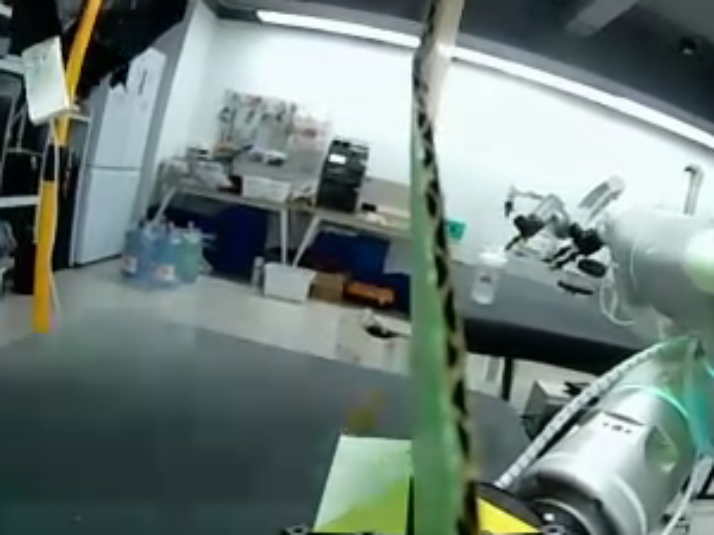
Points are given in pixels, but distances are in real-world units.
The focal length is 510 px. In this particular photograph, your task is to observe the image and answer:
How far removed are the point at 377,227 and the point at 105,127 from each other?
247.9cm

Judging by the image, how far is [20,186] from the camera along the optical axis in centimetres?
297.8

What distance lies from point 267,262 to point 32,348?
12.437 ft

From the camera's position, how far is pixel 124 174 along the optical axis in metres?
4.10

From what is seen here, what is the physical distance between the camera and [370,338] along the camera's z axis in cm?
246.8

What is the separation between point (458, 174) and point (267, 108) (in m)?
2.05

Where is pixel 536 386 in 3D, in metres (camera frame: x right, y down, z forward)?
(0.826, 0.550, 2.176)

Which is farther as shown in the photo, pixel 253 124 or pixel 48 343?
pixel 253 124

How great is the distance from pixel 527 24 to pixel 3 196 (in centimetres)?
459.2

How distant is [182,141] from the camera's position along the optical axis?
15.909ft

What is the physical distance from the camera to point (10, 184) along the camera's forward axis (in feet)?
9.52

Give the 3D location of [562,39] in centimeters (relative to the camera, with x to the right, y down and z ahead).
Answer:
(189.0, -224.0, 418.3)

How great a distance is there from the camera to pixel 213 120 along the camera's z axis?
4.98 m

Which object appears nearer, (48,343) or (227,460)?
(227,460)

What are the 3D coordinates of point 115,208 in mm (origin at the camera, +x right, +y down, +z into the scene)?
(-2135, -542, 4051)

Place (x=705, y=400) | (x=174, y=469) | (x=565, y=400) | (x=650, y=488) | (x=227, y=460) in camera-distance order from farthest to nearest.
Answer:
(x=565, y=400), (x=227, y=460), (x=174, y=469), (x=705, y=400), (x=650, y=488)

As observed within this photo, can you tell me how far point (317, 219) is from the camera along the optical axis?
447.7cm

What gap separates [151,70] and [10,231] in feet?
6.62

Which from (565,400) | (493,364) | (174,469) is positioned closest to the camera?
(174,469)

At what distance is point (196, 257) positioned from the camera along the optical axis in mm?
3931

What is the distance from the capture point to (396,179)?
4.87m

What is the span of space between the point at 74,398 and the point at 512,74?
200.31 inches
